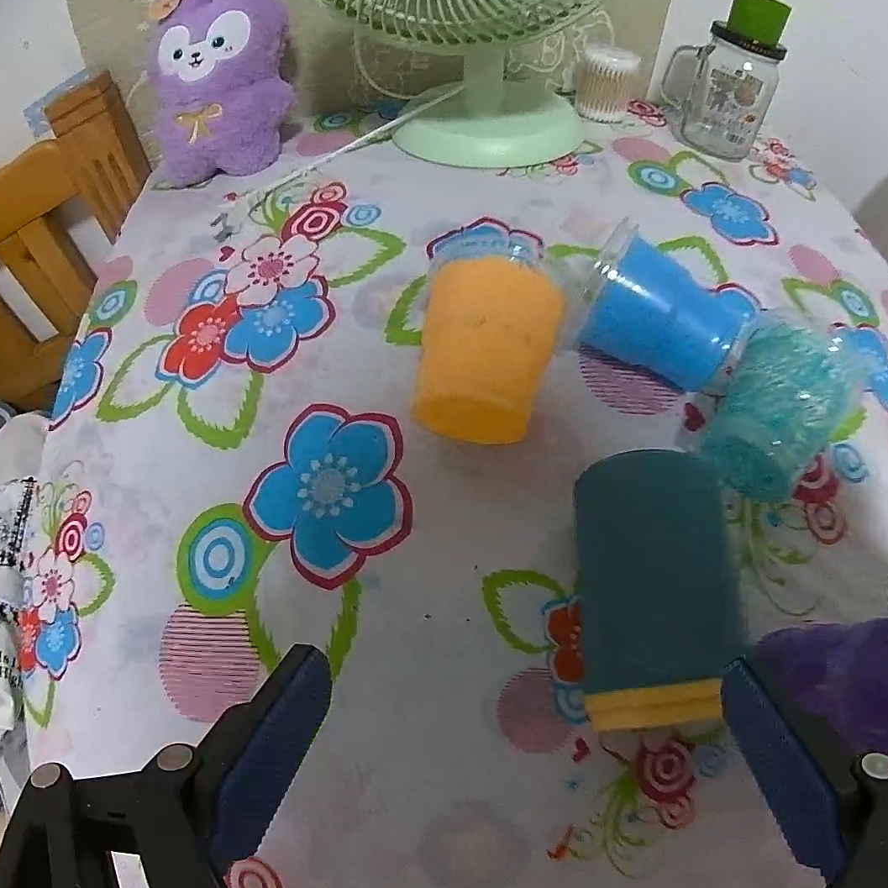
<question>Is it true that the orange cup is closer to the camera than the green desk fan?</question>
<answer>Yes</answer>
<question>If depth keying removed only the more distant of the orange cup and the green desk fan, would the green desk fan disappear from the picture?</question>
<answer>Yes</answer>
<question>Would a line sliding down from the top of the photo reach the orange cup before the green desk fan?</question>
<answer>No</answer>
